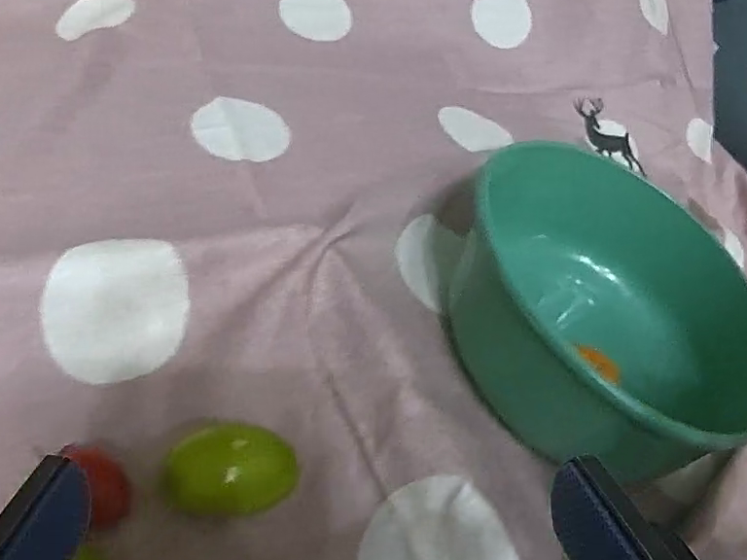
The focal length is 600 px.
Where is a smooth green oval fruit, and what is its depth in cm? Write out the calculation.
Pixel: (231, 470)
Edge pixels: (162, 470), (299, 470)
Size in pixels = 299 - 162 = 137 px
True size ≈ 4.9 cm
Distance = focal length × true size / size in pixels = 600 × 4.9 / 137 = 21.5 cm
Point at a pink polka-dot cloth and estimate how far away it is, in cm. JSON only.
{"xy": [231, 18], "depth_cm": 46.5}
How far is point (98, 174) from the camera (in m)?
0.319
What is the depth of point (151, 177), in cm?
32.9
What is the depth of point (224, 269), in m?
0.273
